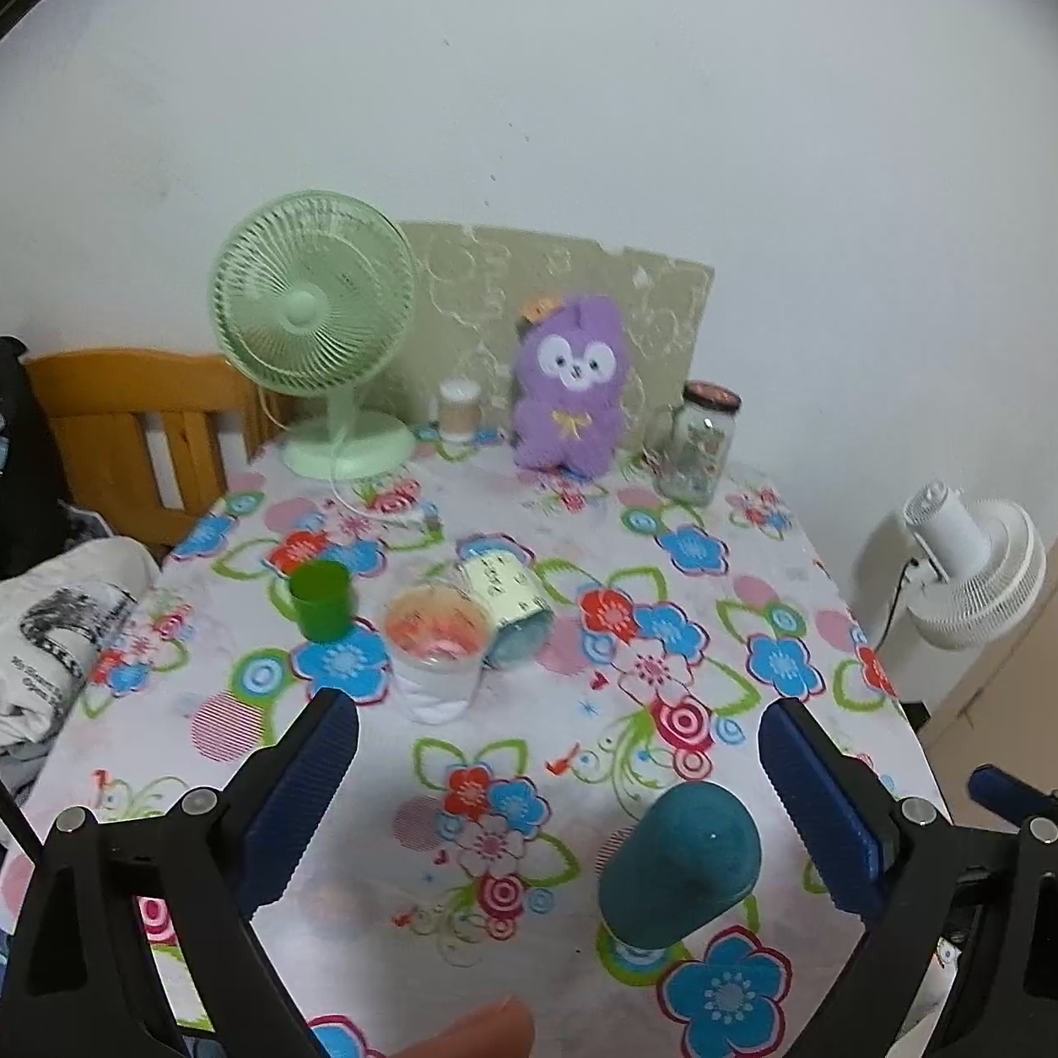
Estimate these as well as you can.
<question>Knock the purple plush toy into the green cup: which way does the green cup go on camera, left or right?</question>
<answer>left</answer>
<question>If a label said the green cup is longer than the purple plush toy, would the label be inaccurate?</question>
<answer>yes</answer>
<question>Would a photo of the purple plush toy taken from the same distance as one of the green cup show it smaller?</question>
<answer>no</answer>
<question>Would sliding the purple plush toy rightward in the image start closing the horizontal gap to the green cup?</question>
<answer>no</answer>
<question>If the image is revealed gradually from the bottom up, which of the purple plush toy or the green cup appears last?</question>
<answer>the purple plush toy</answer>
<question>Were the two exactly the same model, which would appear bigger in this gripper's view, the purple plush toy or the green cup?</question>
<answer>the green cup</answer>
